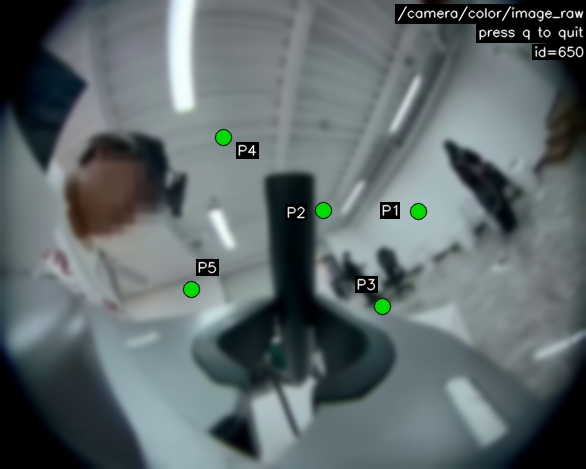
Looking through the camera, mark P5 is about 2.89 meters away.
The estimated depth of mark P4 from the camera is 1.32 meters.
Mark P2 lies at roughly 3.83 meters from the camera.
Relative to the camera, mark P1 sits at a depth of 2.78 meters.
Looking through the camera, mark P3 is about 2.65 meters away.
